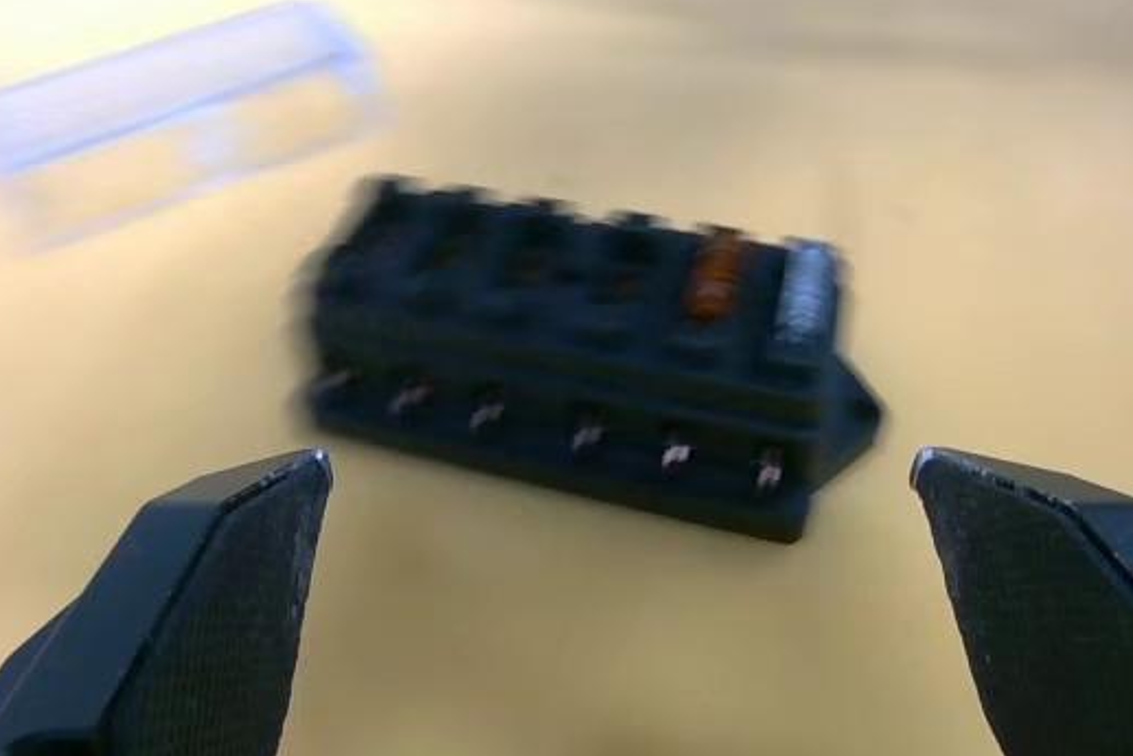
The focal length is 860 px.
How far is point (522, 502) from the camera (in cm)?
15.8
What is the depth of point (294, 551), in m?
0.092
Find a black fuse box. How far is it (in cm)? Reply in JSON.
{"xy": [630, 360], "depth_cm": 13.9}
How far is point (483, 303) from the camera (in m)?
0.147
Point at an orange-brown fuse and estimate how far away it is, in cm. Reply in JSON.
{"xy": [711, 294], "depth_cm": 14.4}
